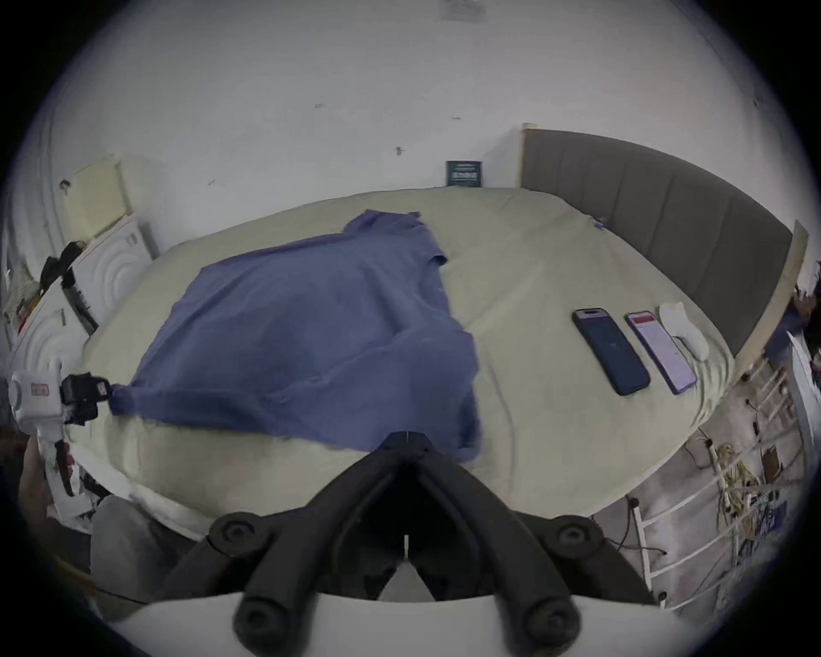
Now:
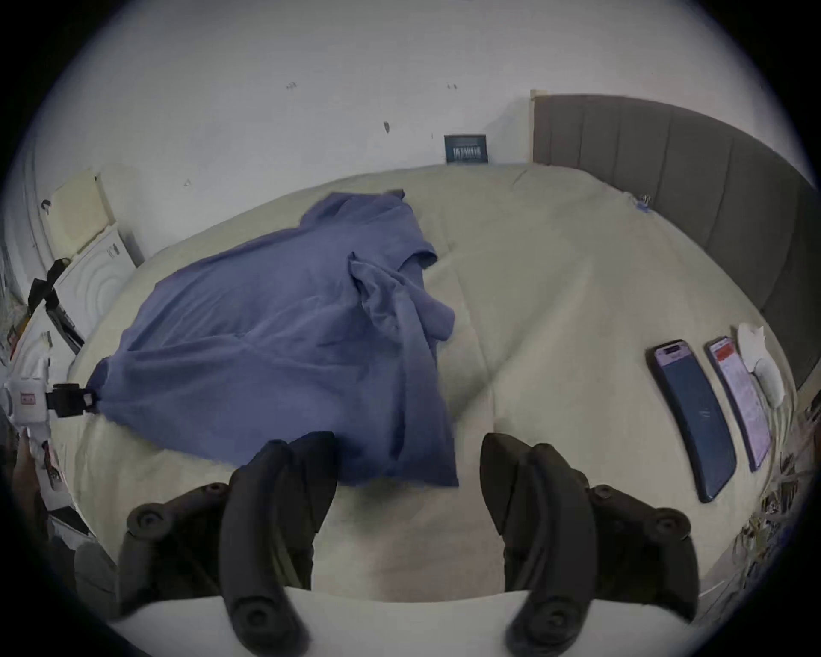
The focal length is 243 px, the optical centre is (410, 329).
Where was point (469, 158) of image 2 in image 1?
[466, 181]
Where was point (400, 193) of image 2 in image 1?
[417, 213]
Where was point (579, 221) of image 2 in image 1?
[543, 238]
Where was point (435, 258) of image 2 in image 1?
[447, 260]
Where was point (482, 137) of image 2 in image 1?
[479, 164]
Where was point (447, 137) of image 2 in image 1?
[448, 162]
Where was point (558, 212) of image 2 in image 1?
[529, 232]
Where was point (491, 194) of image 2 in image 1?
[483, 218]
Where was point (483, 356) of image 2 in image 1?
[476, 308]
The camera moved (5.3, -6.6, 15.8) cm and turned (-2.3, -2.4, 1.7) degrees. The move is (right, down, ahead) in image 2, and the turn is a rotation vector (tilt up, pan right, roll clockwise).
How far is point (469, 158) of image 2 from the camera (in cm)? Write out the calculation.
Same point in image 1: (466, 181)
Lens distortion: too large to triangulate
Depth by eye ≈ 83.2 cm
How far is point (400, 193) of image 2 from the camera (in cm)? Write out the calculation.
Same point in image 1: (417, 213)
Lens distortion: too large to triangulate
Depth by eye ≈ 39.8 cm
